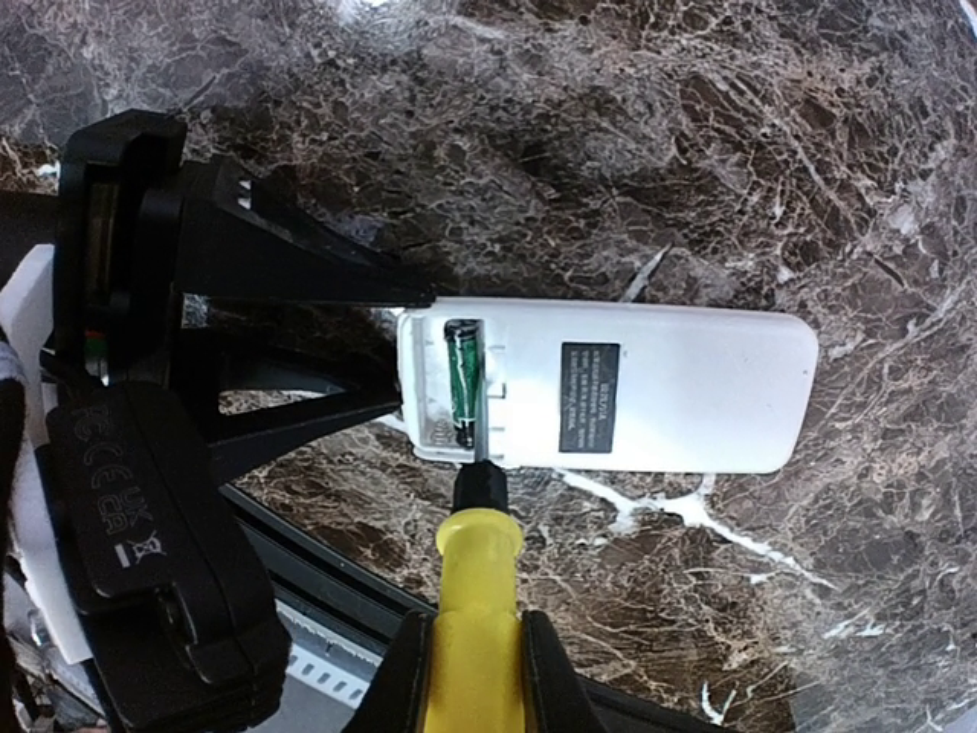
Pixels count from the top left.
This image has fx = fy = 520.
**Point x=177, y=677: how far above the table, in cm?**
13.4 cm

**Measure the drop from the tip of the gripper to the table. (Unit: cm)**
9.4 cm

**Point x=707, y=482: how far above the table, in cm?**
0.0 cm

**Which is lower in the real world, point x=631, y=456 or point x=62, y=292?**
point x=631, y=456

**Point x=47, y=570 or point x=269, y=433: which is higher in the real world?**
point x=47, y=570

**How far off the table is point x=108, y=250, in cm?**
7.9 cm

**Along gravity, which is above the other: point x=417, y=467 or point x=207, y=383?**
point x=207, y=383

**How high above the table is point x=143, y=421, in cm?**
10.8 cm

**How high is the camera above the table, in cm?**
15.8 cm

